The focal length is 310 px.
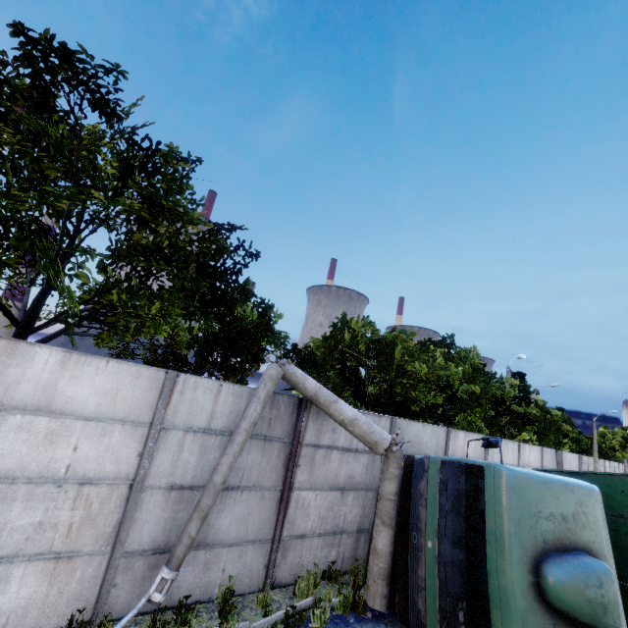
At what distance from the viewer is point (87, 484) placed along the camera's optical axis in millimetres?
4766

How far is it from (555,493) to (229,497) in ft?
18.1

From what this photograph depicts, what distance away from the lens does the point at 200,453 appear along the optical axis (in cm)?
572

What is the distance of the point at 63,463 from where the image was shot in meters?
4.63

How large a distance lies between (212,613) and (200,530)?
1.28m

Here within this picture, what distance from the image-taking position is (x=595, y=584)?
13.7ft

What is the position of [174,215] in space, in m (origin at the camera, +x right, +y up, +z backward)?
(-3.05, 2.15, -6.85)

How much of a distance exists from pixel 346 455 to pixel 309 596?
2.66 m

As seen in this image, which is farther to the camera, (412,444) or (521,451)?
(521,451)

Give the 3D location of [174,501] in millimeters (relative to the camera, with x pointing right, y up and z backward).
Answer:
(-2399, -3224, -5387)

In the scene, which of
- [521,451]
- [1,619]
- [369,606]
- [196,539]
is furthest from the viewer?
[521,451]

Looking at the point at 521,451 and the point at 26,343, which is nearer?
the point at 26,343

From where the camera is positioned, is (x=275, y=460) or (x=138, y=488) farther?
(x=275, y=460)

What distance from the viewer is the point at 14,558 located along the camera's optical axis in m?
4.21

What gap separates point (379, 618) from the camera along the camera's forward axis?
6.07 m

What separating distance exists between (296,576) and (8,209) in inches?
357

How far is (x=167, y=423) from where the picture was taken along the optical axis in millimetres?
5441

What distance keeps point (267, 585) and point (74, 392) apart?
16.9 feet

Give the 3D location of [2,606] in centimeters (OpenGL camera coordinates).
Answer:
(-405, -381, -409)

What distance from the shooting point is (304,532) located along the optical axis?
22.2 feet

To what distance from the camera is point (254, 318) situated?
1288 centimetres

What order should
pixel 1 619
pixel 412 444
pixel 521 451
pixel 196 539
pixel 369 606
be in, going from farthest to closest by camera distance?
pixel 521 451 > pixel 412 444 > pixel 369 606 > pixel 196 539 > pixel 1 619

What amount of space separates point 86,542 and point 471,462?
620cm
